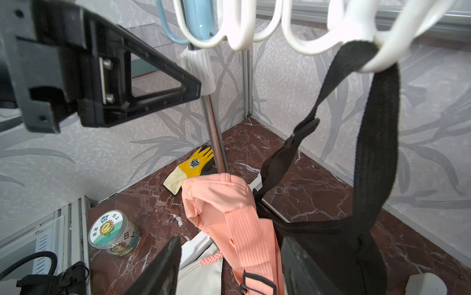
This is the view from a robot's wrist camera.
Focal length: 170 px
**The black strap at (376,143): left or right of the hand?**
right

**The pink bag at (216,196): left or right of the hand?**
left

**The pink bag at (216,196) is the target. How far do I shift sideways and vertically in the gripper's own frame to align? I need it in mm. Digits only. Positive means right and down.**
-19, 64

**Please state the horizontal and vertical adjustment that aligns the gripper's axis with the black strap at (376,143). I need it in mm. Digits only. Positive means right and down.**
99, -41

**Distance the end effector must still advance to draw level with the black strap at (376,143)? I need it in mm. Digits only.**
39

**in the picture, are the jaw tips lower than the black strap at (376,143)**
yes

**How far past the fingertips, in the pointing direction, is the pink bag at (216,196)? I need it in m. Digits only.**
0.109

